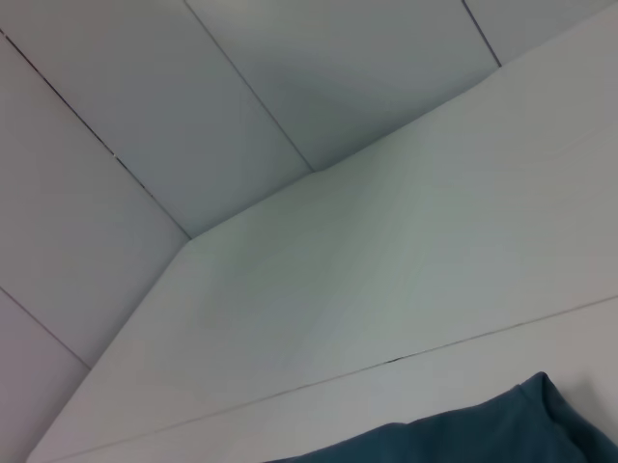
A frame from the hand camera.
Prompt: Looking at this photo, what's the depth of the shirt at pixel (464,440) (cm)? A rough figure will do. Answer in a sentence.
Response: From the viewpoint of this photo, the shirt at pixel (464,440) is 38 centimeters away.

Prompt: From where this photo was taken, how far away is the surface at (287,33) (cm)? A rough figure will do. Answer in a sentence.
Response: The surface at (287,33) sits 101 centimeters from the camera.

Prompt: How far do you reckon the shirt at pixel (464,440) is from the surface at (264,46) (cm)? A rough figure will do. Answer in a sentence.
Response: The Euclidean distance from the shirt at pixel (464,440) to the surface at (264,46) measures 82 centimeters.

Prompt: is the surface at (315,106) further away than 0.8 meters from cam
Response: yes

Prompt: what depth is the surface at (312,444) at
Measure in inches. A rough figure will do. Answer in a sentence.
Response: The surface at (312,444) lies at roughly 20 inches from the camera.

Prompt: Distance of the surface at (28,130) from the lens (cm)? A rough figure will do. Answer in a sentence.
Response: The range from the camera to the surface at (28,130) is 115 centimeters.

